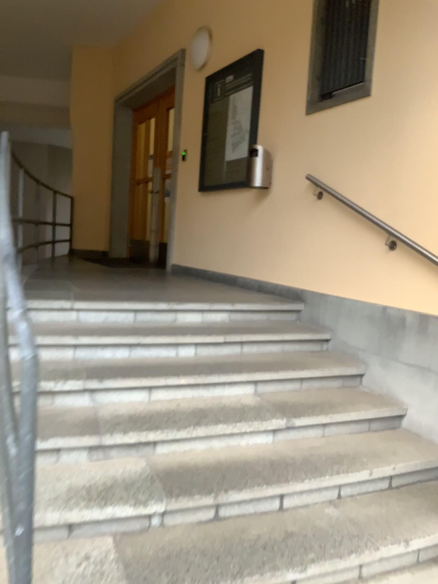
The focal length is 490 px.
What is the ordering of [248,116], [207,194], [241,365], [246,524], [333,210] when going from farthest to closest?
[207,194], [248,116], [333,210], [241,365], [246,524]

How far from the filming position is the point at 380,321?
114 inches

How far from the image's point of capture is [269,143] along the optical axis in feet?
12.9

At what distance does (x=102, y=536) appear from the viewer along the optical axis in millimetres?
1826

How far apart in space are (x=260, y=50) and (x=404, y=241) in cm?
228

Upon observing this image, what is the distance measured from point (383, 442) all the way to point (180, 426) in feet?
3.50

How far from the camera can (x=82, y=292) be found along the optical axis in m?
3.35

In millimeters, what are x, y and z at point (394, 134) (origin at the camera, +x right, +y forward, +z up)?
(1019, 2826, 872)

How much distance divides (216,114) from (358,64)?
1.82m

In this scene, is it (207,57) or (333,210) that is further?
(207,57)

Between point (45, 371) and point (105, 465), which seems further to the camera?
point (45, 371)

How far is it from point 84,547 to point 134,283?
7.83 feet

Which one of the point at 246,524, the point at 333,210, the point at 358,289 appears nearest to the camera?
the point at 246,524

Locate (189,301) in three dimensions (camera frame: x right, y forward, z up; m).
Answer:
(-0.19, 3.31, -0.11)

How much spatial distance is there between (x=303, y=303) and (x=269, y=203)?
0.95 m

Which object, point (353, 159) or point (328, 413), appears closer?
point (328, 413)

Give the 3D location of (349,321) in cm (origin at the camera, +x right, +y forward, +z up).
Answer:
(83, 311, -23)

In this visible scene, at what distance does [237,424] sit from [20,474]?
3.93 ft

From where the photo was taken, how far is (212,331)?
315 centimetres

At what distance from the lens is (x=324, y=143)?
3.38 meters

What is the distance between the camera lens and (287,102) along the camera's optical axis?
147 inches

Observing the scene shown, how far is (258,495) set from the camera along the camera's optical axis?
6.60 ft

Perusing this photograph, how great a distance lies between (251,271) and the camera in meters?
4.18
